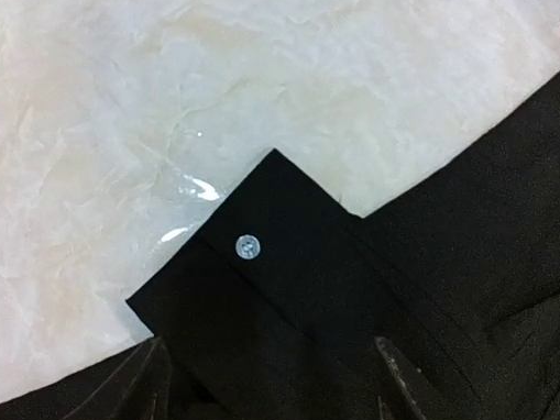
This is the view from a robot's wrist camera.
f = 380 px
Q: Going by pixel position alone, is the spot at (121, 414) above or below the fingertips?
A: below
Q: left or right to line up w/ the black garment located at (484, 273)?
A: right
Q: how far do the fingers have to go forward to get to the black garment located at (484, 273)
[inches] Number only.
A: 3.6
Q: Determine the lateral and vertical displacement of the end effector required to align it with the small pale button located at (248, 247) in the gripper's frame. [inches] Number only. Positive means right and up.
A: -0.4, -0.9
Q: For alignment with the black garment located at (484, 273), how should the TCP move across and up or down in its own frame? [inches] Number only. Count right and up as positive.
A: 5.4, -2.3
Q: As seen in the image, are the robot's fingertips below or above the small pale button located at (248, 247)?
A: below
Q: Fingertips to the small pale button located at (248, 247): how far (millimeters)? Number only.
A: 85
